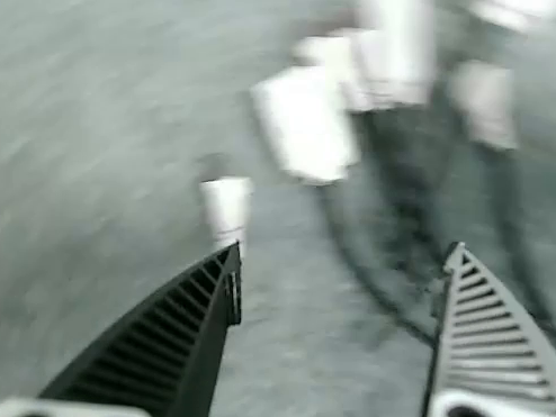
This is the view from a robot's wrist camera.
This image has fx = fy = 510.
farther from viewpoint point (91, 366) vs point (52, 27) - point (52, 27)
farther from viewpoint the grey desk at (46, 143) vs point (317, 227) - the grey desk at (46, 143)
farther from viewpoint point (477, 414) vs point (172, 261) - point (172, 261)
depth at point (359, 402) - 22.2 centimeters
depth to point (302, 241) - 24.5 centimeters
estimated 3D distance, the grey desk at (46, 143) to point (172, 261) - 10.6 centimeters
